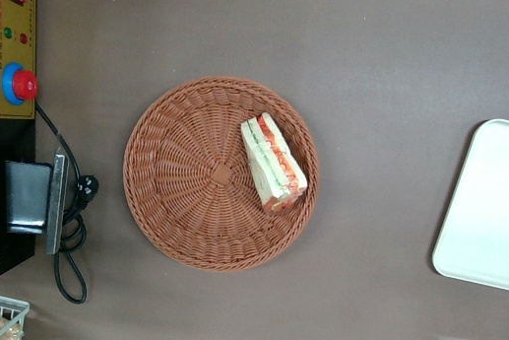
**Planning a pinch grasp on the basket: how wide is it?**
29.1 centimeters

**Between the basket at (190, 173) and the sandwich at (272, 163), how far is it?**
14.6 centimeters

